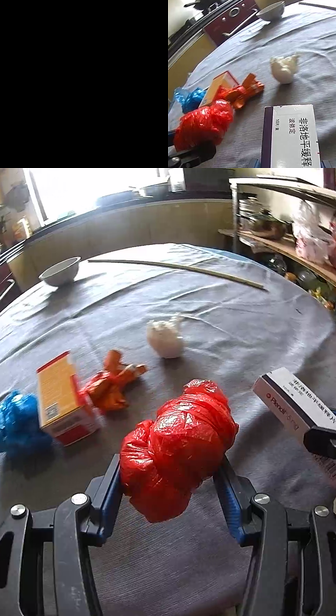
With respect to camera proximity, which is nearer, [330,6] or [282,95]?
[282,95]

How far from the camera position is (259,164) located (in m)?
0.108

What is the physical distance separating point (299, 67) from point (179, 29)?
3.505ft

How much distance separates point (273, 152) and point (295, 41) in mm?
312

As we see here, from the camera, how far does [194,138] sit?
0.502 ft

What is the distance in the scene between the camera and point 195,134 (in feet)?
0.502

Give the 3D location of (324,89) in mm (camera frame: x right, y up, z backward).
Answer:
(99, -6, -211)

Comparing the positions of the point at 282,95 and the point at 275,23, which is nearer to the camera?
the point at 282,95

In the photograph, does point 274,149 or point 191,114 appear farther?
point 191,114

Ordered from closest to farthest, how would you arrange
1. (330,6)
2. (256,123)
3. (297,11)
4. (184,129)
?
(184,129) < (256,123) < (330,6) < (297,11)

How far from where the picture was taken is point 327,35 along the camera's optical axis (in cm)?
32.0

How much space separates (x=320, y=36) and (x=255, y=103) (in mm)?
206

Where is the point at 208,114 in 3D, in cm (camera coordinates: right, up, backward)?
(-4.5, -2.9, -16.2)

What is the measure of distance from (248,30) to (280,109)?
0.638m

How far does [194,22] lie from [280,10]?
2.440 feet

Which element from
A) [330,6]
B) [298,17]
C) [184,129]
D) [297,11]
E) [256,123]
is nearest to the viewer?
[184,129]

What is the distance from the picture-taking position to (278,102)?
24.7 centimetres

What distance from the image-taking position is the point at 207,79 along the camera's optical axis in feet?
1.767

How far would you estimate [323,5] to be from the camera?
496 millimetres

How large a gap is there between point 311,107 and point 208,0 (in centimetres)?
139.2

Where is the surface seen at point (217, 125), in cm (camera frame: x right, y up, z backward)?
(-3.6, -3.9, -16.0)

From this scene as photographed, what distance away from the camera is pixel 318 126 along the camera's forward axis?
173mm

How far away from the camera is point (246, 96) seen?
288 mm
